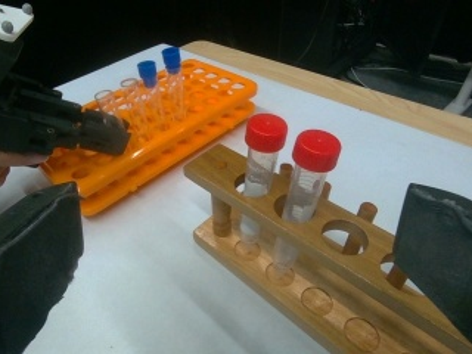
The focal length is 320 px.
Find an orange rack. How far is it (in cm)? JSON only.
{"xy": [108, 176], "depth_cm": 27.7}
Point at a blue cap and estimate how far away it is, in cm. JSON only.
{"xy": [146, 70], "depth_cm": 27.5}
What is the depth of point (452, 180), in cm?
30.0
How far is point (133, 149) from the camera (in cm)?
29.4
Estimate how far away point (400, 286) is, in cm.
14.5
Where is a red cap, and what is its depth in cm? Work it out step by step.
Location: (266, 126)
Edges: (247, 133), (286, 133)
Apparent span = 286 - 247 = 39 px
Real span ≈ 1.9 cm
Depth = focal length * real span / apparent span = 320 * 1.9 / 39 = 15.6 cm
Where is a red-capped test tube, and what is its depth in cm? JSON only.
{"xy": [316, 146], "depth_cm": 14.5}
